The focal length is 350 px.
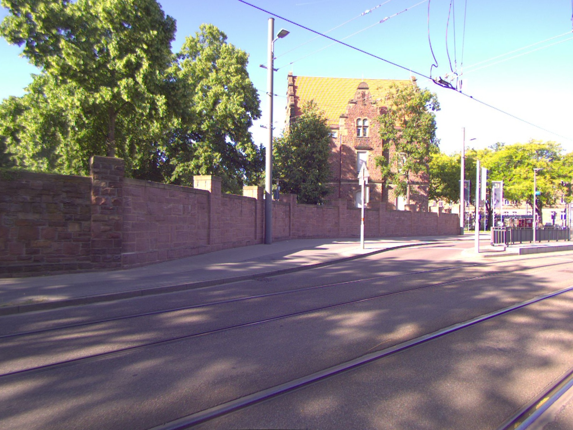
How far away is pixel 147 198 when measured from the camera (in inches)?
386

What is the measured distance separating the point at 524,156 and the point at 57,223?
58.0 m

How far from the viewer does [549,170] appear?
49.2 metres

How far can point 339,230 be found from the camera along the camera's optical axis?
2455 cm

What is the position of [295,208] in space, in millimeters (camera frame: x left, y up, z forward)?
(-516, 359, 21777)

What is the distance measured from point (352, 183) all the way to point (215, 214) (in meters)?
32.7

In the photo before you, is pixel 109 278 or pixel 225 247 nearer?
pixel 109 278

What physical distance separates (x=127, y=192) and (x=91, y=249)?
64.0 inches

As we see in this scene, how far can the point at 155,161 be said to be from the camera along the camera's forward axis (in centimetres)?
3776

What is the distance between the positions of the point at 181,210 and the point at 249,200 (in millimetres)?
5149

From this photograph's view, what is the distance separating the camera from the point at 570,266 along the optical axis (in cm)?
1204

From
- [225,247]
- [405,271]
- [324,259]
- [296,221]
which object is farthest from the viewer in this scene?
[296,221]

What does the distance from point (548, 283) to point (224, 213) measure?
34.0 feet

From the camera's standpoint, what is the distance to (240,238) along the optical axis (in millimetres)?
15187

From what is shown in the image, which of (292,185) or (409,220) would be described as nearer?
(292,185)

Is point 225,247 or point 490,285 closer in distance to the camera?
point 490,285

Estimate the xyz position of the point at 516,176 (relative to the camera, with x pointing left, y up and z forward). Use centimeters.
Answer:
(-3129, 507, 4945)

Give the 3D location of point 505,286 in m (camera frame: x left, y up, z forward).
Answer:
(-4.96, -1.57, 8.19)

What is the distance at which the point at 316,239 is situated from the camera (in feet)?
64.9

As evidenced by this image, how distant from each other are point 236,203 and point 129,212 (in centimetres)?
624

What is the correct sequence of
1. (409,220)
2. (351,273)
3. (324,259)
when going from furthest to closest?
(409,220) → (324,259) → (351,273)

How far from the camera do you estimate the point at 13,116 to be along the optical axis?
644 inches

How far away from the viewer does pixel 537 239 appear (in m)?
22.2
